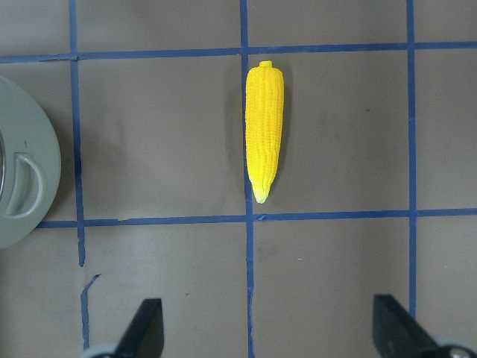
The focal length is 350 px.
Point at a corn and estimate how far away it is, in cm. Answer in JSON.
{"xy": [265, 87], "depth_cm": 44.4}
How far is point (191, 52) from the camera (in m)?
0.487
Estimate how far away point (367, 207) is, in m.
0.499
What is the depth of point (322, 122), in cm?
49.2
